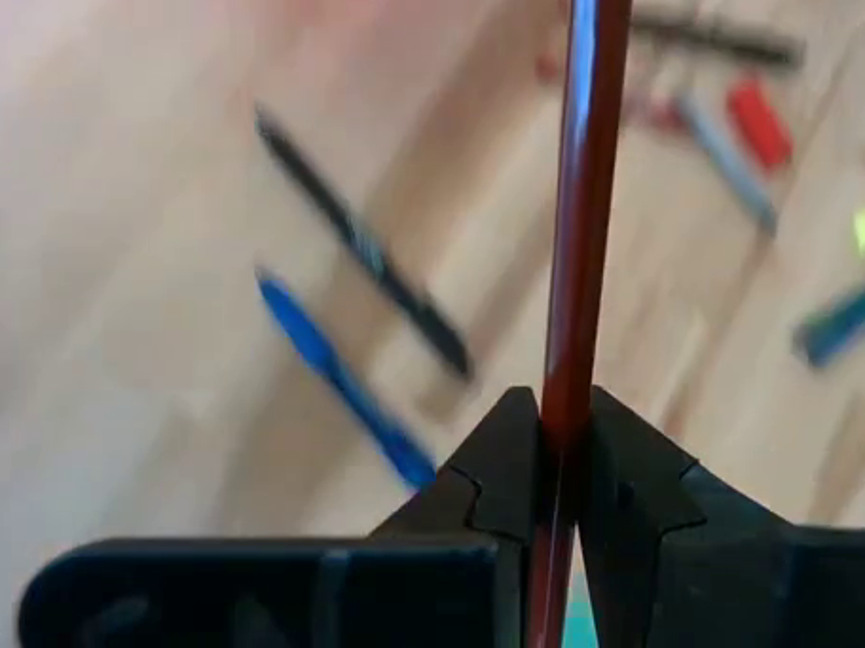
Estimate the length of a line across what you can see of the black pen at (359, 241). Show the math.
Real span ≈ 13.9 cm
Edges: (257, 123), (471, 369)
Span in pixels = sqrt((471 - 257)^2 + (369 - 123)^2) = 326 px
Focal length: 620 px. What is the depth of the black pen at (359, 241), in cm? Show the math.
Distance = focal length * real span / span in pixels = 620 * 13.9 / 326 = 26.4 cm
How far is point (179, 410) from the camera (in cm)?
24.0
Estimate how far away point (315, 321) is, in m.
0.257
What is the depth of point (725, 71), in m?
0.328
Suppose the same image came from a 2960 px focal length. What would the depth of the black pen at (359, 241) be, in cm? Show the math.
Distance = focal length * real span / span in pixels = 2960 * 13.9 / 326 = 126.2 cm
